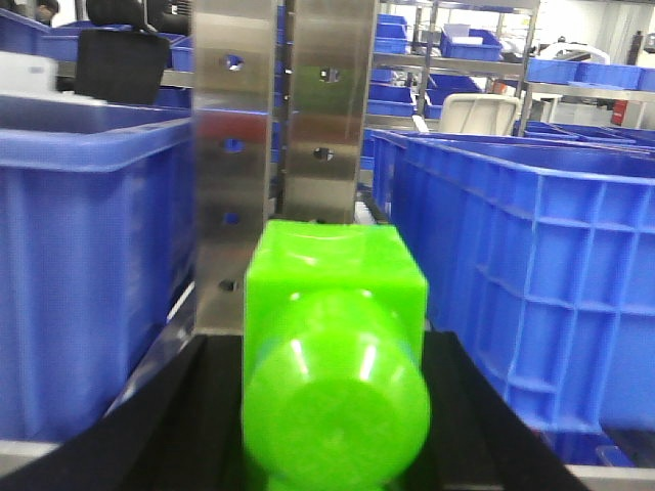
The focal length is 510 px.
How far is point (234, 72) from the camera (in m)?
0.285
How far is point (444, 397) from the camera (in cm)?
8.5
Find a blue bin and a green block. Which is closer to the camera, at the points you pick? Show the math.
Blue bin: at (532, 266), depth ~ 29.5 cm
Green block: at (333, 308), depth ~ 8.6 cm
Compare the depths: 8.6 < 29.5
Answer: green block
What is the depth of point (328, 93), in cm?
29.8
